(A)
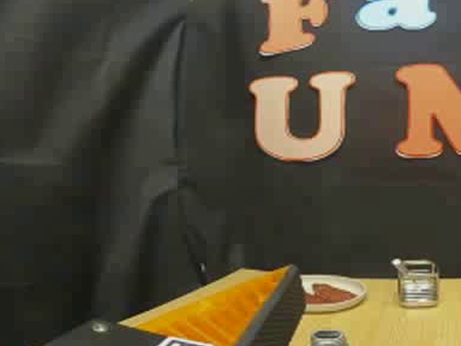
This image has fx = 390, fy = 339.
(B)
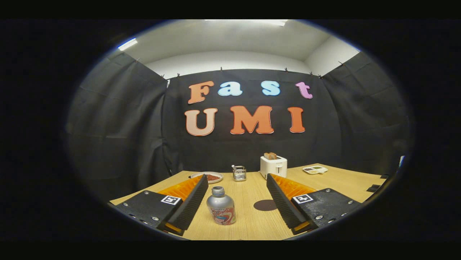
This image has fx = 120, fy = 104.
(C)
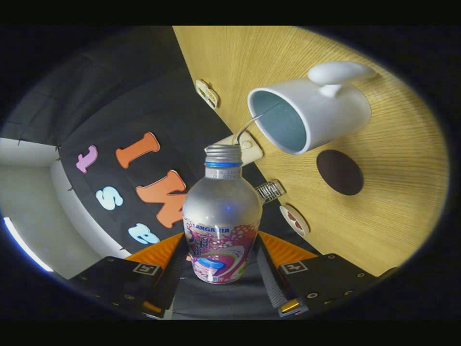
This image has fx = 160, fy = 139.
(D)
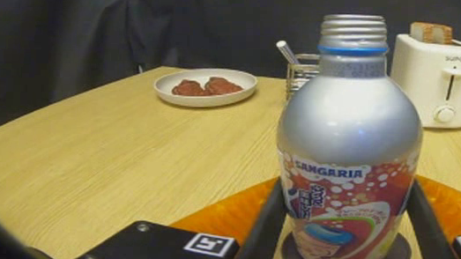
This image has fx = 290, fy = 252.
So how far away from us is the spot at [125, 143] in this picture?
The spot at [125, 143] is at a depth of 0.372 metres.
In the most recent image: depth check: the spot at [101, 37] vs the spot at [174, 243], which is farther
Measured from the camera, the farther of the spot at [101, 37] and the spot at [174, 243] is the spot at [101, 37].
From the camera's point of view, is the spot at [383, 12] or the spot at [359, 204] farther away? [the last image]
Comparing how far the spot at [359, 204] and the spot at [383, 12] are from the camera, the farther is the spot at [383, 12].
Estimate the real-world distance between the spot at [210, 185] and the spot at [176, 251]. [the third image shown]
The vector from the spot at [210, 185] to the spot at [176, 251] has a length of 0.063 metres.
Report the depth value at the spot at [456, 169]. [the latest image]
As far as I can tell, the spot at [456, 169] is 0.246 metres from the camera.
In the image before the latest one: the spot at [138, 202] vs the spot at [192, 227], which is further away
Of the pair the spot at [138, 202] and the spot at [192, 227], the one farther out is the spot at [138, 202].
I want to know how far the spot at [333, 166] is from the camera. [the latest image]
Along the camera's viewing axis, the spot at [333, 166] is 0.099 metres out.
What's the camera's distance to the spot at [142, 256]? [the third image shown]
The picture puts the spot at [142, 256] at a depth of 0.082 metres.
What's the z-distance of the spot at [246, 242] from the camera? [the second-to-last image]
From where the picture was taken, the spot at [246, 242] is about 0.108 metres away.
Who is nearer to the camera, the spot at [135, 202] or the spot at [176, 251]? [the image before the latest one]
Between the spot at [135, 202] and the spot at [176, 251], the one that comes first in depth is the spot at [176, 251].
